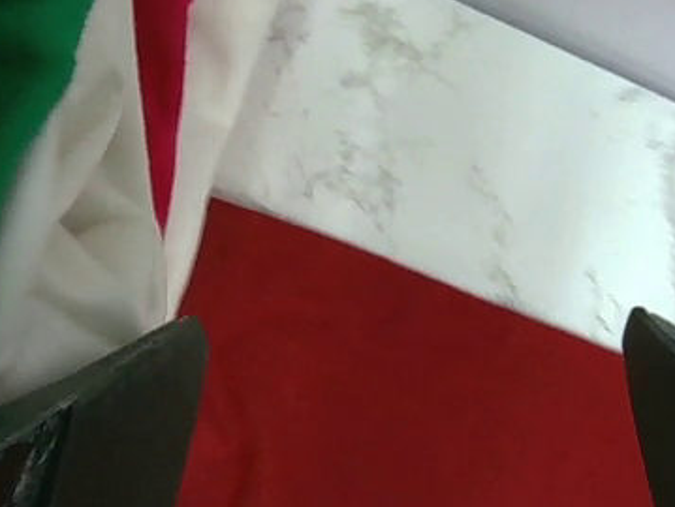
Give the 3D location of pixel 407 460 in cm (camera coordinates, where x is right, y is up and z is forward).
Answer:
(3.1, -9.1, 32.3)

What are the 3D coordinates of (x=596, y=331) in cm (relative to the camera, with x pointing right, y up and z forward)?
(12.4, -3.7, 34.2)

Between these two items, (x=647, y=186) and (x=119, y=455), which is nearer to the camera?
(x=119, y=455)

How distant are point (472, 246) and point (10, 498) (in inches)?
10.65

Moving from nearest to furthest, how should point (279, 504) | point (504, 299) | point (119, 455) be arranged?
point (119, 455) → point (279, 504) → point (504, 299)

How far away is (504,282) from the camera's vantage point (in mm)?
336

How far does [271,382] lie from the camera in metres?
0.313

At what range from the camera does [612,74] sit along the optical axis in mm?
350

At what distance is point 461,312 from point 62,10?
0.778ft

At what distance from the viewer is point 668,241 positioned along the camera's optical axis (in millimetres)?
351

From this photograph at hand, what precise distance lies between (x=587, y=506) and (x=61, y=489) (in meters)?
0.299

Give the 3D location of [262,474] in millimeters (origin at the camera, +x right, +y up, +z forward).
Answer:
(-30, -91, 311)

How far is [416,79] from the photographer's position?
0.332 meters

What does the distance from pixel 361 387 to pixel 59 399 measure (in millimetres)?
226

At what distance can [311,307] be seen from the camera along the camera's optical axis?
31.9 centimetres

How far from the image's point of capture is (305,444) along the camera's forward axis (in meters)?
0.314

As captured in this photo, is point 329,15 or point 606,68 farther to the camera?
point 606,68

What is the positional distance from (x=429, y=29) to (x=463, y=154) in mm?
60

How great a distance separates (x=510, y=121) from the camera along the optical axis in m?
0.339

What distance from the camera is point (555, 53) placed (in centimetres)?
34.4

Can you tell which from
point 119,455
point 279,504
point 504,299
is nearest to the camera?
point 119,455

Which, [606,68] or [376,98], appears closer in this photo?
[376,98]

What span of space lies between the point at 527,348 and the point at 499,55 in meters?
0.138
